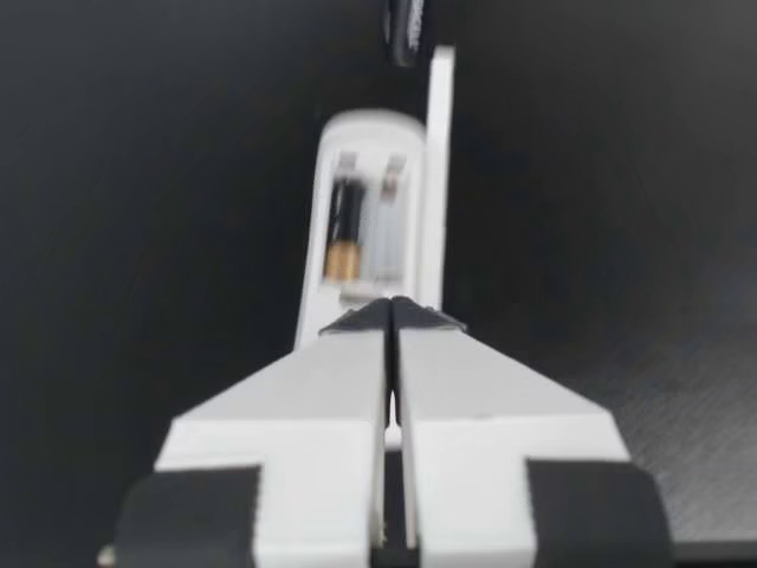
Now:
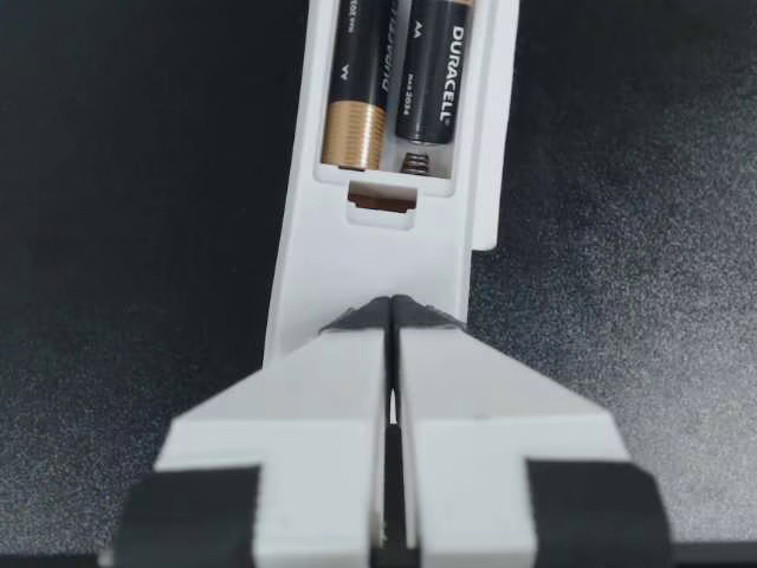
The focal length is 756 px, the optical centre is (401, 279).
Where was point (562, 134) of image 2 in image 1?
[478, 267]
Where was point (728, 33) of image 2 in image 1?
[580, 203]
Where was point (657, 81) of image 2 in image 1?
[537, 233]
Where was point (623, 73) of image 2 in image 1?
[516, 229]
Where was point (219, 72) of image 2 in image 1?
[256, 236]
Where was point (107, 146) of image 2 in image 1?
[182, 283]
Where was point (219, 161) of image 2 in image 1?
[255, 290]
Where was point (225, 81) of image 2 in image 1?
[260, 241]
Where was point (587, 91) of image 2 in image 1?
[493, 240]
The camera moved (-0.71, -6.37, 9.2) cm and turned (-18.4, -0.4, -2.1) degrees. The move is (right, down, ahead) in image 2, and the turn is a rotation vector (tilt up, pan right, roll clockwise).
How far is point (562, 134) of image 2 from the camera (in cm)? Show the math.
In image 1: (478, 267)
Lens distortion: small
With the camera's turn undone = (478, 267) rotated by (18.4, 0.4, 2.1) degrees = (493, 17)
Shift in y = 17 − 134 = -117 px
Pixels from centre = 17 − 279 = -262 px
Depth = (focal length × move down − pixels from centre × move ahead) / shift = (756 × (-6.37) − (-262) × 9.2) / (-117) = (-4815.72 − (-2410.4)) / (-117) = -2405.32 / (-117) = 20.6 cm
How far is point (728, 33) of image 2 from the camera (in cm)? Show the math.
In image 1: (580, 203)
Lens distortion: small
With the camera's turn undone = (580, 203) rotated by (18.4, 0.4, 2.1) degrees = (609, -52)
Shift in x = 609 − 728 = -119 px
Pixels from centre = 609 − 401 = 208 px
Depth = (focal length × move right − pixels from centre × move ahead) / shift = (756 × (-0.71) − 208 × 9.2) / (-119) = (-536.76 − 1913.6) / (-119) = -2450.36 / (-119) = 20.6 cm
